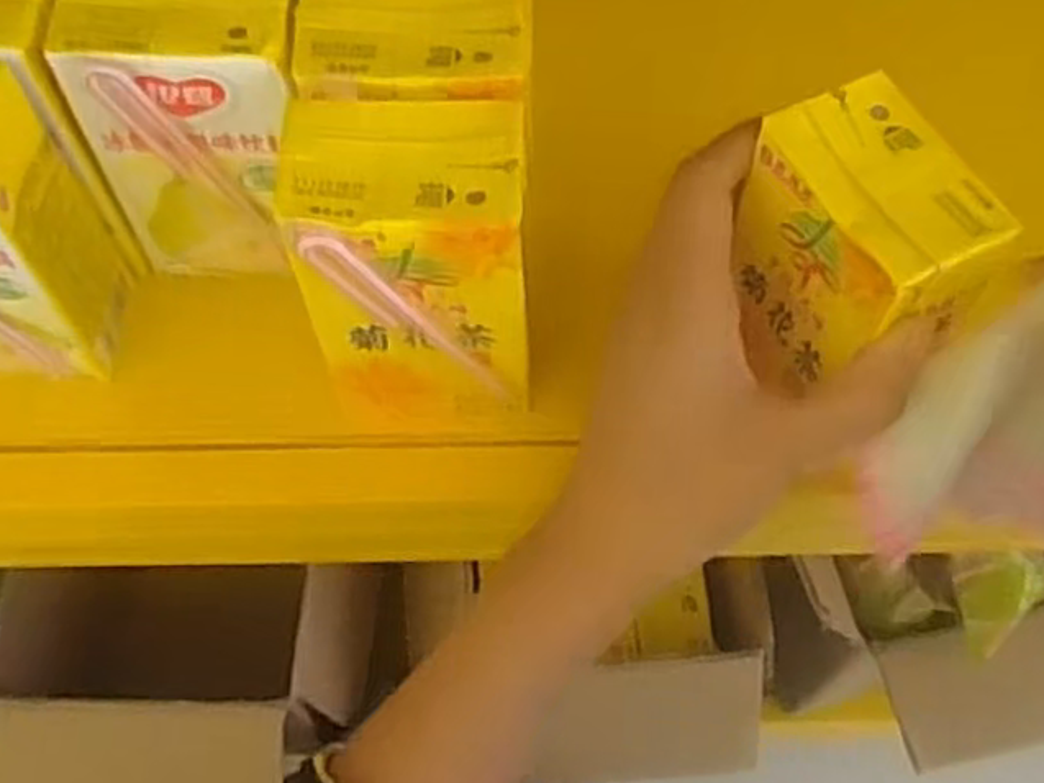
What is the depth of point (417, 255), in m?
0.30
